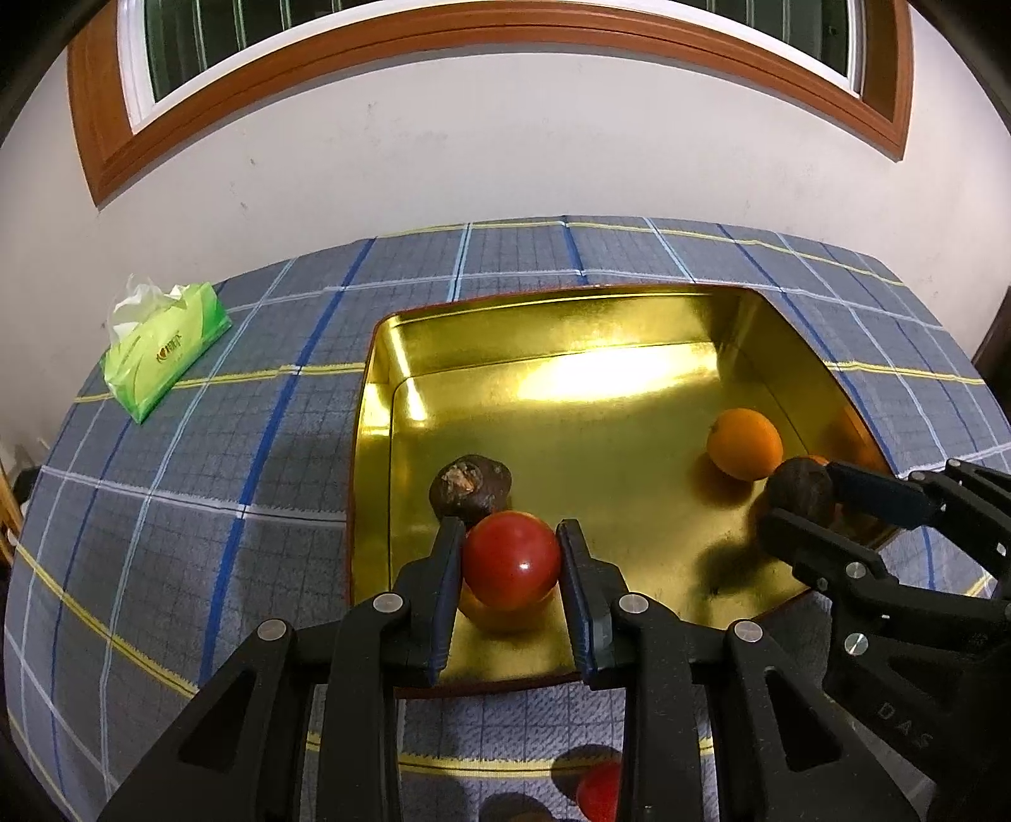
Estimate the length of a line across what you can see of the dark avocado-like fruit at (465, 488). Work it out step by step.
Actual size: about 3.2 cm
Endpoints: (434, 478), (507, 503)
Size in pixels = sqrt((507 - 434)^2 + (503 - 478)^2) = 77 px
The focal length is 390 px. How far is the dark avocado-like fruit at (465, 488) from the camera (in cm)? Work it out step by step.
Depth = focal length * actual size / size in pixels = 390 * 3.2 / 77 = 16.2 cm
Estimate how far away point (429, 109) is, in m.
0.37
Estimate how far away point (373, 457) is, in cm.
16.1
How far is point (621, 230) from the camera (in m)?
0.37
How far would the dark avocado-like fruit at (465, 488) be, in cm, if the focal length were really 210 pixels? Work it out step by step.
Depth = focal length * actual size / size in pixels = 210 * 3.2 / 77 = 8.7 cm
